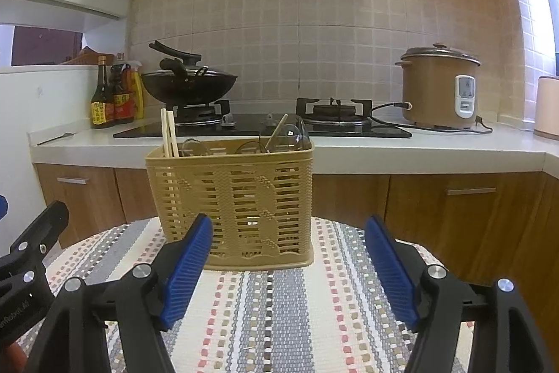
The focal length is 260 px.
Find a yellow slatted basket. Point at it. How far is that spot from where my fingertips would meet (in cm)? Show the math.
Where the fingertips would meet: pixel (293, 227), depth ≈ 12.9 cm
Yellow slatted basket: pixel (255, 197), depth ≈ 26.1 cm
Forward = object depth - fingertip depth = 26.1 - 12.9 = 13.2 cm
Right of the fingertips ≈ -3.7 cm
Down from the fingertips ≈ 0.7 cm
Total distance = √(forward² + right² + down²) = √(13.2² + (-3.7)² + 0.7²) = 13.7 cm
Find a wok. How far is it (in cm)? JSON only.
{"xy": [180, 83], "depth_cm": 61.4}
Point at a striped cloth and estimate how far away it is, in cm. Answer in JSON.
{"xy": [302, 348], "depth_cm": 17.9}
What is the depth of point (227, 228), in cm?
27.0
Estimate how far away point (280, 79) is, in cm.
98.8
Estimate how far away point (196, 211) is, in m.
0.264
